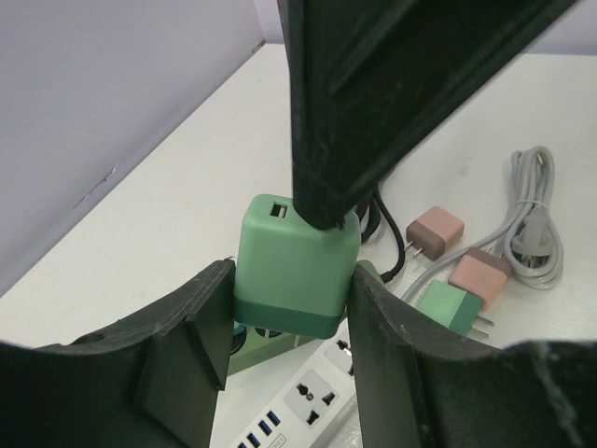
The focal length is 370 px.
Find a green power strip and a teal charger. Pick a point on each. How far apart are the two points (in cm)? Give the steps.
Green power strip: pixel (257, 349), depth ≈ 33.2 cm
Teal charger: pixel (295, 268), depth ≈ 11.9 cm
Offset across the image ≈ 10.5 cm
Depth offset = 33.2 − 11.9 = 21.3 cm
Total distance = √(offset across the image² + depth offset²) = √(10.5² + 21.3²) = 23.7 cm
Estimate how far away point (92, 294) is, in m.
0.456
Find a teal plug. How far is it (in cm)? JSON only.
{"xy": [452, 307], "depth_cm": 31.5}
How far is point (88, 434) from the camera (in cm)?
5.4
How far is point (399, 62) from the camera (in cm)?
7.9
